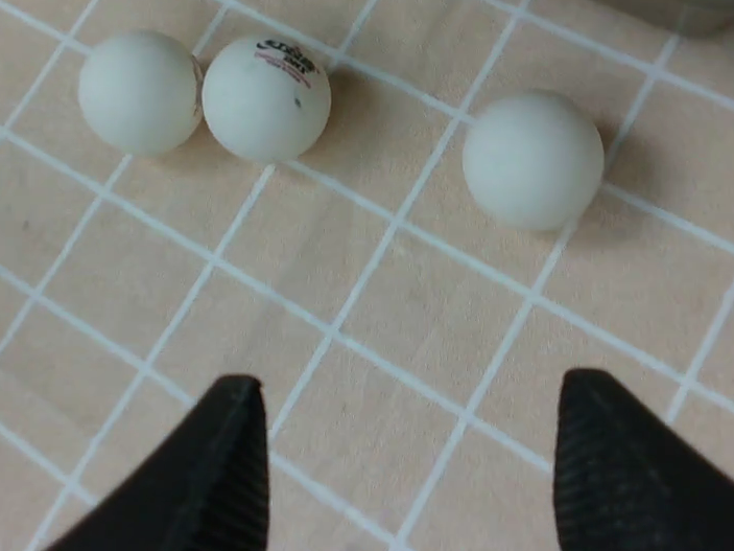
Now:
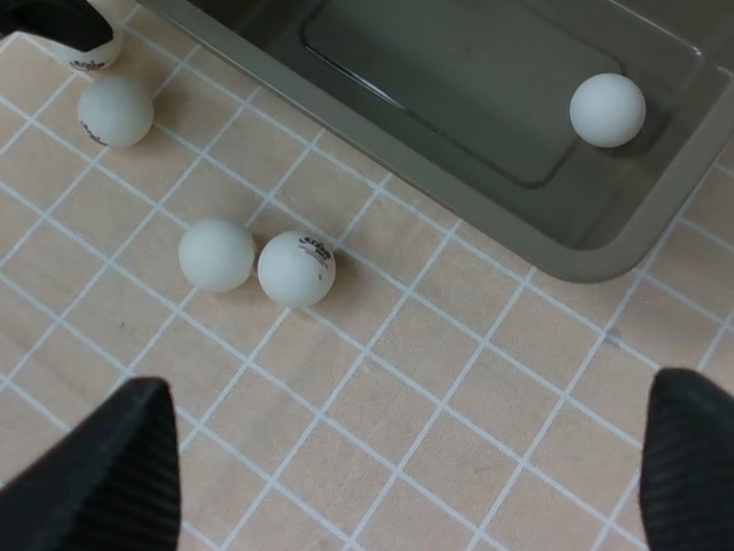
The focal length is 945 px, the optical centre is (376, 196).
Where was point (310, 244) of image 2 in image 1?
[275, 49]
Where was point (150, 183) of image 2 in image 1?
[56, 7]
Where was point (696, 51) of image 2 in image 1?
out of view
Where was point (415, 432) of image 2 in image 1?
[489, 346]
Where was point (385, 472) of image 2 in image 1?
[446, 418]
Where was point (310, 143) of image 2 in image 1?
out of view
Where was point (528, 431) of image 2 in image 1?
[691, 326]
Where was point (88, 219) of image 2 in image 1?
out of view
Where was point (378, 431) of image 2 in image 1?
[427, 349]
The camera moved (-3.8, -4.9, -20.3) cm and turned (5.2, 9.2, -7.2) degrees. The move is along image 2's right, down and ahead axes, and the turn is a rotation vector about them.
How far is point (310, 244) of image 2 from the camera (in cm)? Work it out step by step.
Same point in image 1: (275, 49)
Lens distortion: small
Corrected for the turn = (275, 49) rotated by (-5.2, -9.2, 7.2) degrees = (134, 111)
Shift in x = 134 - 310 = -176 px
Pixels from centre = 134 - 376 = -242 px
Depth = (focal length * move right - pixels from centre * move ahead) / shift = (945 * (-3.8) - (-242) * (-20.3)) / (-176) = (-3591 - 4912.6) / (-176) = -8503.6 / (-176) = 48.3 cm
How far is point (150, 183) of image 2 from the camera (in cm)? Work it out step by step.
Same point in image 1: (56, 7)
Lens distortion: small
Corrected for the turn = (56, 7) rotated by (-5.2, -9.2, 7.2) degrees = (-94, 35)
Shift in x = -94 - 150 = -244 px
Pixels from centre = -94 - 376 = -470 px
Depth = (focal length * move right - pixels from centre * move ahead) / shift = (945 * (-3.8) - (-470) * (-20.3)) / (-244) = (-3591 - 9541) / (-244) = -13132 / (-244) = 53.8 cm
